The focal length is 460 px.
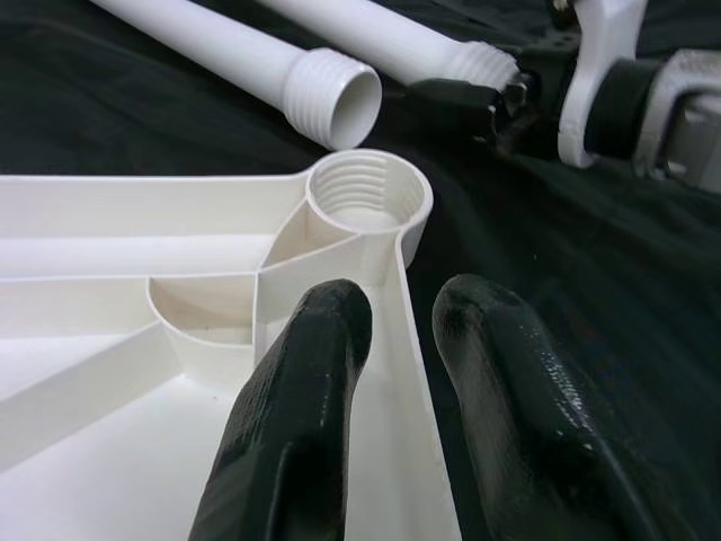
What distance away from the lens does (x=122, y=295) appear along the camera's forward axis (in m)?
0.159

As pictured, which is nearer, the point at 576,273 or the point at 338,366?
the point at 338,366

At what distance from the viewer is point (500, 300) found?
0.080 meters

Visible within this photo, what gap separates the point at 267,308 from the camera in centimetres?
17.0

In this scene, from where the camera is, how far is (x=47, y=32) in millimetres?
290

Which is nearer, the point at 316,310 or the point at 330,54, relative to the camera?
the point at 316,310

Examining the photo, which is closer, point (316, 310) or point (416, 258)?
point (316, 310)

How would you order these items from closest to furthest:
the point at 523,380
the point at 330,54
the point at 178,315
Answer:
the point at 523,380, the point at 178,315, the point at 330,54

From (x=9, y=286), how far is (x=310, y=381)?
0.476ft

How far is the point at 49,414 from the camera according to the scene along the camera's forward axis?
0.465 ft

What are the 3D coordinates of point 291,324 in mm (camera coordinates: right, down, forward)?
(-12, 10, 78)

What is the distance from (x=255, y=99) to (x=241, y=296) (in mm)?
148

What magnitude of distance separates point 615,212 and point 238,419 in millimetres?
243

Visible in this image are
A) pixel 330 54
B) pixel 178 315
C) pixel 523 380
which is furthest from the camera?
pixel 330 54

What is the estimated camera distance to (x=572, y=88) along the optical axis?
208 mm

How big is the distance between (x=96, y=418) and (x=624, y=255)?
0.784 feet

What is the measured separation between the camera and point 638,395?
0.179 meters

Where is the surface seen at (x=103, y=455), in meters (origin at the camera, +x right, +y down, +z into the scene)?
(-0.084, 0.061, 0.147)

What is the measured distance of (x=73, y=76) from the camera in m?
0.262

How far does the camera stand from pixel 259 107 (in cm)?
26.2

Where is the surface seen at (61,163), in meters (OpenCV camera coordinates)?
(-0.143, -0.049, 0.215)

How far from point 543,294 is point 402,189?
0.080m

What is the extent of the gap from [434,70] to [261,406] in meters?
0.232
